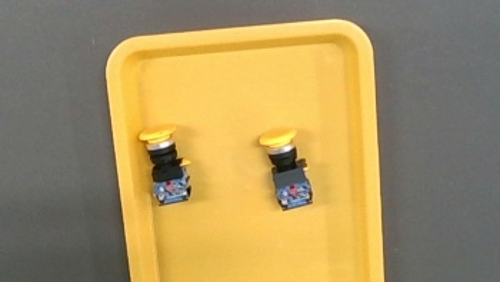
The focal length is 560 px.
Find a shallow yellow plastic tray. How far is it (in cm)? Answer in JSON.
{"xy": [230, 269], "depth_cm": 61.1}
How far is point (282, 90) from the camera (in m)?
0.58
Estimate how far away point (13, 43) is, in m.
0.59
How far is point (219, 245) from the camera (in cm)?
60.8
